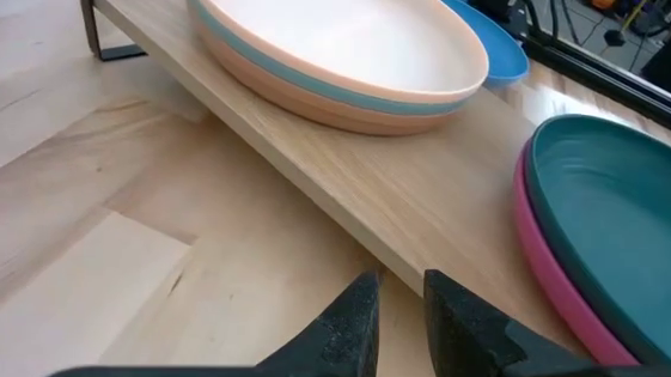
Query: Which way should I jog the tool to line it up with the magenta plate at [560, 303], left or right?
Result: Right.
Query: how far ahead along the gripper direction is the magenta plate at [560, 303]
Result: 39 mm.
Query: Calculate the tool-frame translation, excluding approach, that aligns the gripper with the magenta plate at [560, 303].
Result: Right: 67 mm / down: 32 mm.
